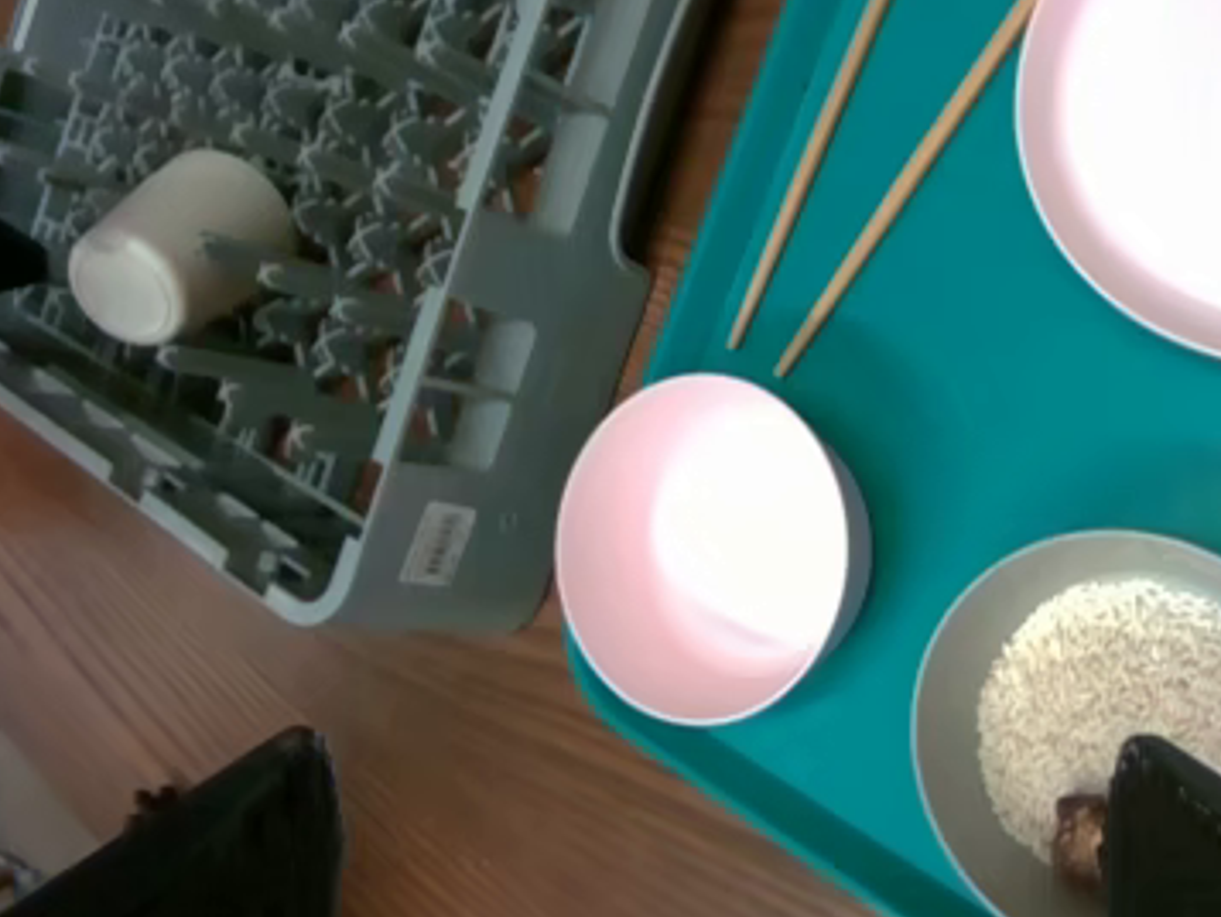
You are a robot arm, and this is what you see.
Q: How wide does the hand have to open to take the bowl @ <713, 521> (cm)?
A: 11.7
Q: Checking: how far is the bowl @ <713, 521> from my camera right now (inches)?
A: 16.8
